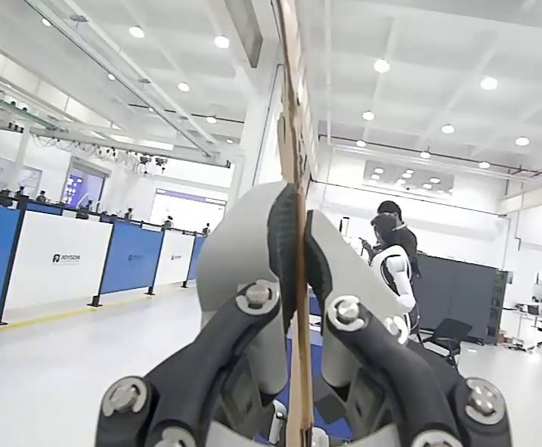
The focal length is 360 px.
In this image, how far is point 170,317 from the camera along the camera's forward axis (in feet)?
15.476

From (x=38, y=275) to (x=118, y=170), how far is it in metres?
3.181

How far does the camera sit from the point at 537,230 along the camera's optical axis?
6068 millimetres

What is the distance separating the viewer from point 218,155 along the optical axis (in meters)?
6.709

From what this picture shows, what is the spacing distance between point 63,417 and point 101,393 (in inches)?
14.35

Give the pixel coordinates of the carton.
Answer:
(292, 111)

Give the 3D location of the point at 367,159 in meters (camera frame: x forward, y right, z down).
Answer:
(6.700, 1.812, -1.196)

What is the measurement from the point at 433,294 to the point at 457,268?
0.521m

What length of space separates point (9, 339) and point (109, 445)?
3699 mm

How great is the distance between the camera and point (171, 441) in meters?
0.062

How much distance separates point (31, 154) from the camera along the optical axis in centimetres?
580.7

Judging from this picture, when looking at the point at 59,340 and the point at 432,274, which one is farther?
the point at 432,274

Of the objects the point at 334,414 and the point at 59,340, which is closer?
the point at 334,414

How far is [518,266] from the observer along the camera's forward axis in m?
6.034

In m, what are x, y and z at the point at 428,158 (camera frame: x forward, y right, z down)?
(6.552, 2.952, -1.222)

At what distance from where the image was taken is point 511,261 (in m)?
6.088

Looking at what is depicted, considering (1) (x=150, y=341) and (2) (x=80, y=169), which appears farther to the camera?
(2) (x=80, y=169)

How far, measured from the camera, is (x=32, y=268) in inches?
141.53
